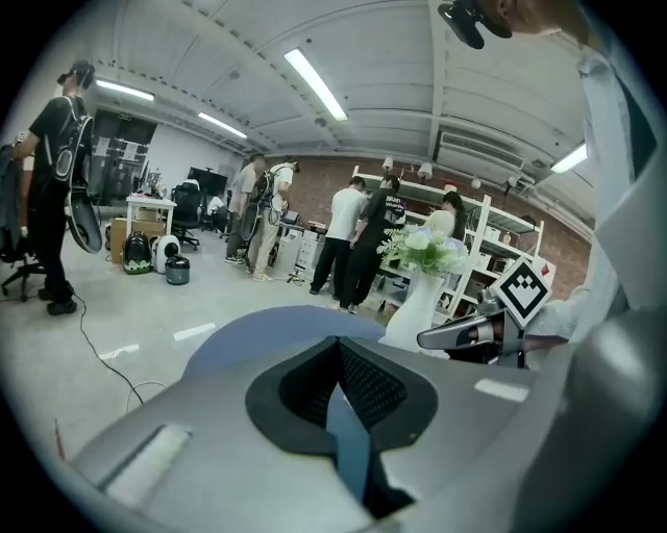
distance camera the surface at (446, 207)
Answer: The surface at (446, 207) sits about 49.6 inches away.
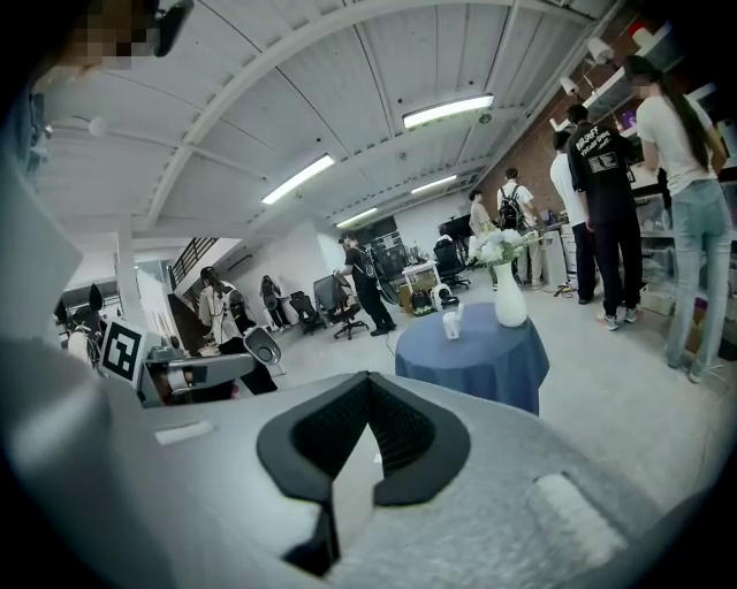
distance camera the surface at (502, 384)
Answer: The surface at (502, 384) sits about 13.8 inches away.
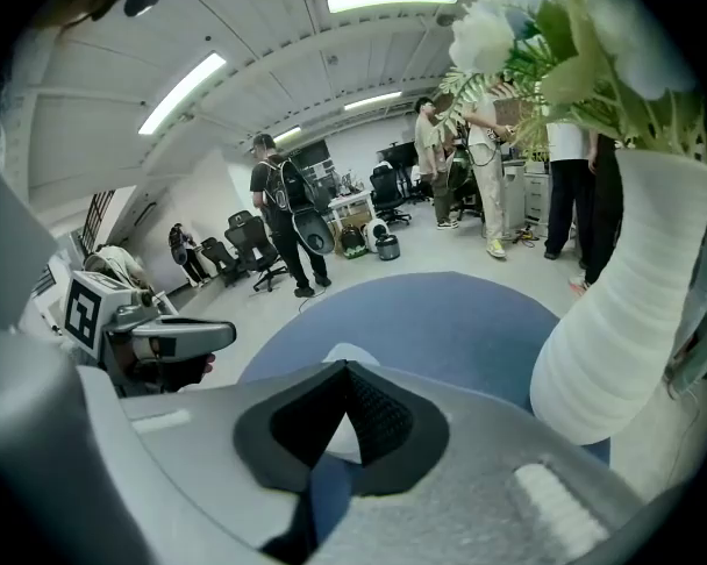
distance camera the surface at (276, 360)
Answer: The surface at (276, 360) sits about 10.7 inches away.
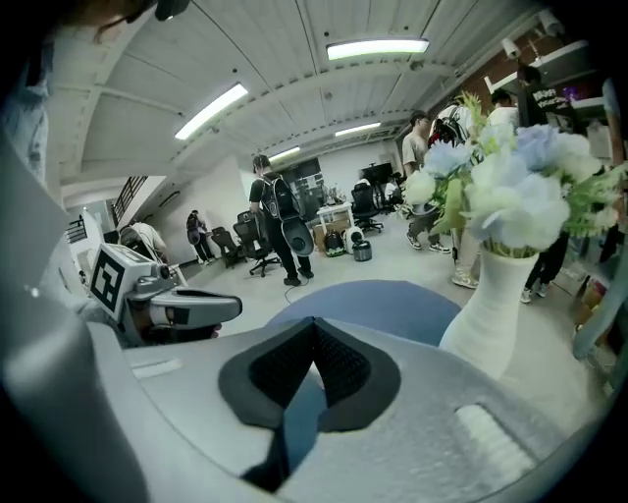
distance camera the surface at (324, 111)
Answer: The surface at (324, 111) sits about 101.5 inches away.
